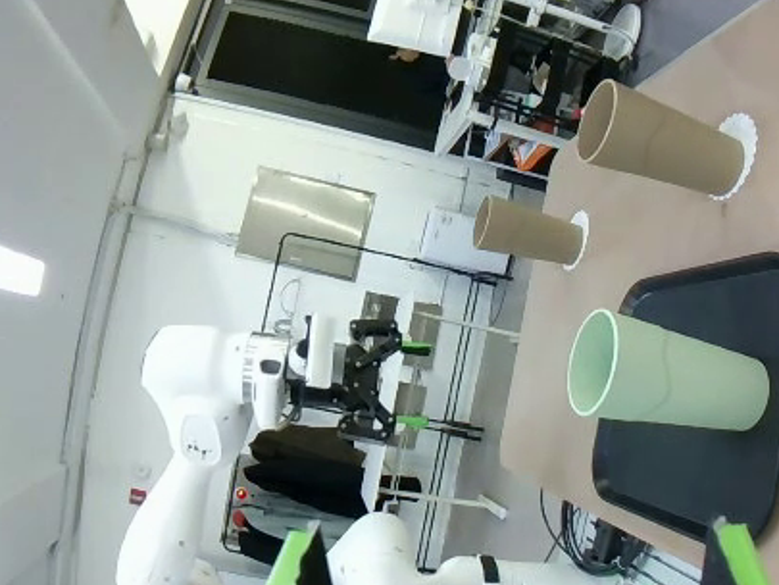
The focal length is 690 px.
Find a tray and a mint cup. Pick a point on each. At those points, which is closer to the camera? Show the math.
Tray: pixel (681, 478), depth ≈ 66.4 cm
Mint cup: pixel (635, 372), depth ≈ 51.0 cm
Comparison: 51.0 < 66.4
Answer: mint cup
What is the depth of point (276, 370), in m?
0.744
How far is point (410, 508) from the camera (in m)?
4.187
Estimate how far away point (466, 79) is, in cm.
329.9
